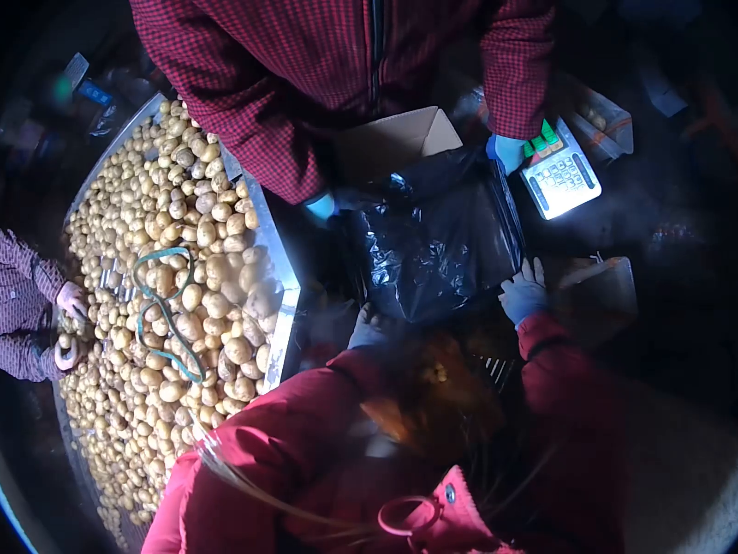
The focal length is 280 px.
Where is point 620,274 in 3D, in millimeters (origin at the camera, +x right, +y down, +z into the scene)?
(689, -20, 549)

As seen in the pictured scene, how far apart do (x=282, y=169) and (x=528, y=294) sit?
0.50 meters

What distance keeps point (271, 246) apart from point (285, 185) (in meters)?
0.10

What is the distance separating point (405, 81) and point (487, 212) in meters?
0.30

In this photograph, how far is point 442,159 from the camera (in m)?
0.53

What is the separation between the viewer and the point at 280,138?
1.228ft

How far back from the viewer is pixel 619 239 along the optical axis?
43.01 inches

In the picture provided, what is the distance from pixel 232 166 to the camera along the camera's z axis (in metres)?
0.47

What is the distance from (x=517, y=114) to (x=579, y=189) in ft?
0.78

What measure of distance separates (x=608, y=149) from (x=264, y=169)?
903 millimetres

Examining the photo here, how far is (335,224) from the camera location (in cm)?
56.5

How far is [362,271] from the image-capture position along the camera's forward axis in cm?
55.2

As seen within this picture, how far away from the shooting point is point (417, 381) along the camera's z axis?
98.9 cm

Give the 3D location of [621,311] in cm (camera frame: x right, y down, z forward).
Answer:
(70.7, 8.5, 55.5)

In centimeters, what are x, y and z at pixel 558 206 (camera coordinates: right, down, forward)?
(40.8, -16.0, 50.4)

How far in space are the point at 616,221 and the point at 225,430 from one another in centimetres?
179.5

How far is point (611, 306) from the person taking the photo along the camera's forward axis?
596 mm

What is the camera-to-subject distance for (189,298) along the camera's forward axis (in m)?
0.41
